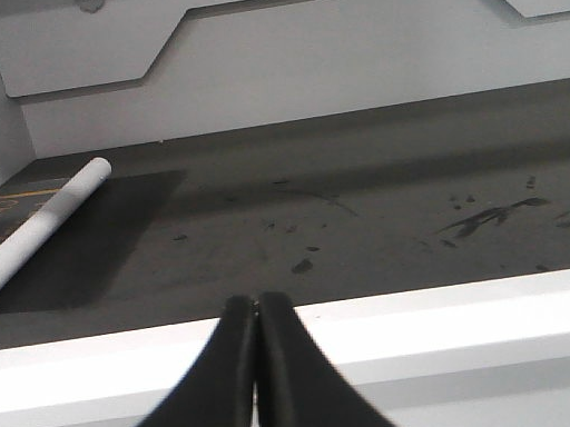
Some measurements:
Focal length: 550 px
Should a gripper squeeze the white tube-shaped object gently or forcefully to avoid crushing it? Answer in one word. Gently
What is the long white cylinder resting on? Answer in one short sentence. The long white cylinder is resting on the dark flat surface.
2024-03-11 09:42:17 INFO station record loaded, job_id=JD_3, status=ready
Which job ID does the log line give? The log line gives the job ID JD_3.
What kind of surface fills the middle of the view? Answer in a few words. A dark, flat, marked surface
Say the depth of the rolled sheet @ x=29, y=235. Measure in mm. 598
